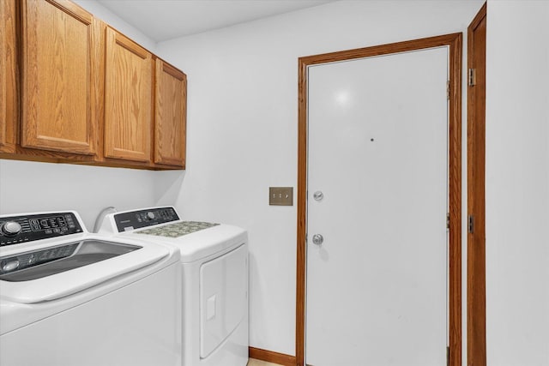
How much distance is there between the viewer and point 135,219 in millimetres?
1803

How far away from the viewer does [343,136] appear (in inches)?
71.0

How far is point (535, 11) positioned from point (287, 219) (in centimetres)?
155

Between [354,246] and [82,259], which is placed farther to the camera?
[354,246]

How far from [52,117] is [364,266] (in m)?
1.89

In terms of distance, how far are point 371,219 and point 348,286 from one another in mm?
465

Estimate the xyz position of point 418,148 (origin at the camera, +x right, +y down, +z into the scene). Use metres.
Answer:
(0.87, -0.21, 1.65)

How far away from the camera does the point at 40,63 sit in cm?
122

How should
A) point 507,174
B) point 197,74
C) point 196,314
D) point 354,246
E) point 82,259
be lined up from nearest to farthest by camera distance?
point 507,174, point 82,259, point 196,314, point 354,246, point 197,74

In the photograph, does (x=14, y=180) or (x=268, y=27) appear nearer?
(x=14, y=180)

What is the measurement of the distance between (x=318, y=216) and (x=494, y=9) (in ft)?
4.35

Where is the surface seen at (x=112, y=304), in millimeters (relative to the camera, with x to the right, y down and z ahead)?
(-552, 416, 924)

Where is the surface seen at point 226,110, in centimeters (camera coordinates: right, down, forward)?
(-37, -57, 213)

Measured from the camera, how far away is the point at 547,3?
2.02 ft

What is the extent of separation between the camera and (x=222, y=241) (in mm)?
1556

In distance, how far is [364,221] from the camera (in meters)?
1.75

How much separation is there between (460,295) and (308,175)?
1.14 meters

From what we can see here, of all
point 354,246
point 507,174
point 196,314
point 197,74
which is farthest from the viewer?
point 197,74

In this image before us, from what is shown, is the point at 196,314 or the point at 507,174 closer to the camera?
the point at 507,174

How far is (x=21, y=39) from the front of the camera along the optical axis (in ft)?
3.80

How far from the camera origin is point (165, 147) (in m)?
2.00

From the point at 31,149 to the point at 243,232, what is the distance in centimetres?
118

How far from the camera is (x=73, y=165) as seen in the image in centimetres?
175
